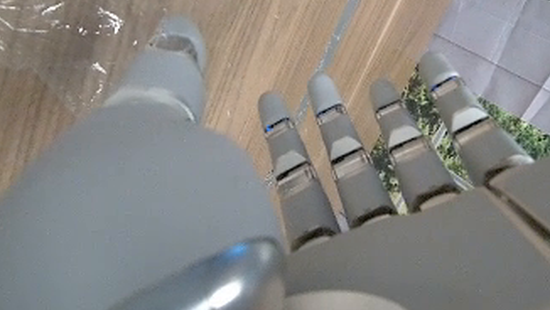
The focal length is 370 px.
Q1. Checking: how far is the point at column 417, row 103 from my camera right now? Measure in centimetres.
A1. Approximately 57.8 cm

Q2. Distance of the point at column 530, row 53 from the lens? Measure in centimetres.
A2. Approximately 47.9 cm

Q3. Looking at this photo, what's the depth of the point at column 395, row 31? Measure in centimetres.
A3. Approximately 45.8 cm

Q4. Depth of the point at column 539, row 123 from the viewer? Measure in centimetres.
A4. Approximately 47.4 cm

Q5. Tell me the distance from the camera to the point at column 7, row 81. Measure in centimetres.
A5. Approximately 19.3 cm

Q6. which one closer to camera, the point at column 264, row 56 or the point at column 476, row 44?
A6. The point at column 264, row 56

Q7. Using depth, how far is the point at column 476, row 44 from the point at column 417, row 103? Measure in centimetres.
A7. Approximately 12.0 cm

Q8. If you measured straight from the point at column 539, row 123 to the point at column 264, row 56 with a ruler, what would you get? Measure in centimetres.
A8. Approximately 41.1 cm

